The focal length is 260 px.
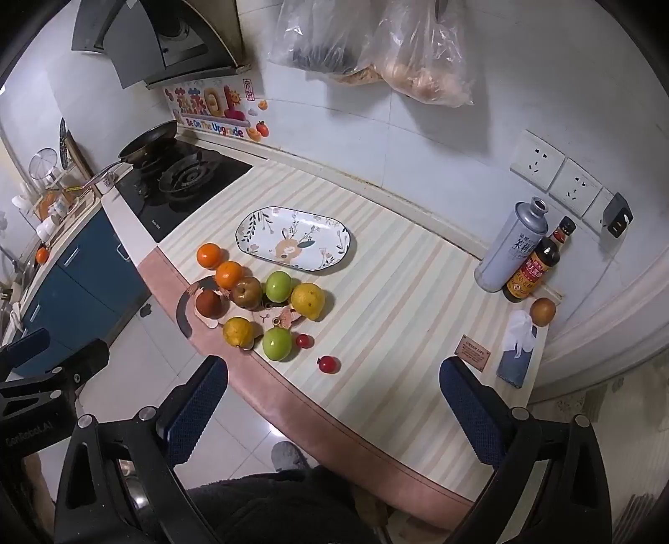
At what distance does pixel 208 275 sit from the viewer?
56.9cm

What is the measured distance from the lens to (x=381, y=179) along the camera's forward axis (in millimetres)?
613

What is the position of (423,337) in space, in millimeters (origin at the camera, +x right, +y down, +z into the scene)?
(178, 103, 479)

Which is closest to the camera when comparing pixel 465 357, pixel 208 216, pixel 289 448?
pixel 465 357

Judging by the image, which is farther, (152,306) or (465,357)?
(152,306)

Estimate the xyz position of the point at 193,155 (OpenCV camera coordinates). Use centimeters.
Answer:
(-52.8, -49.0, 78.9)

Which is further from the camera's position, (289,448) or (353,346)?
(289,448)

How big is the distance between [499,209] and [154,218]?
982mm

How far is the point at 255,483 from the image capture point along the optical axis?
1.048 ft

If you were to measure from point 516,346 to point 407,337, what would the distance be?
252 mm

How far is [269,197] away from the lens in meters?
0.701

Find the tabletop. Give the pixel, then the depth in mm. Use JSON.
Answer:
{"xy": [402, 301], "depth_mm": 520}

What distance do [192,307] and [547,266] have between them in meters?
0.763

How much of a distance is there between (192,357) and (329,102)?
135.7cm

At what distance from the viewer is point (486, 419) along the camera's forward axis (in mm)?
69

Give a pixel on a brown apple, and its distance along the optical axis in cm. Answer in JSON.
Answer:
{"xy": [247, 292], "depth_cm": 47.9}

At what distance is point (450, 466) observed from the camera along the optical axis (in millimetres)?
344

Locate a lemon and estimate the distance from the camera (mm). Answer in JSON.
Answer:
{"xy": [307, 300], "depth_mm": 465}

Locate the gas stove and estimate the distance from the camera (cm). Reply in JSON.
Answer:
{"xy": [180, 184], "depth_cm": 74.2}

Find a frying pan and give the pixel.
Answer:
(149, 142)

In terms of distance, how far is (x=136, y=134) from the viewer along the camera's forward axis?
2.926ft

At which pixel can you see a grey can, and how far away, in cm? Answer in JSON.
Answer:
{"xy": [512, 251], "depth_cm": 40.5}

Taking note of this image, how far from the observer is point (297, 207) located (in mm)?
672
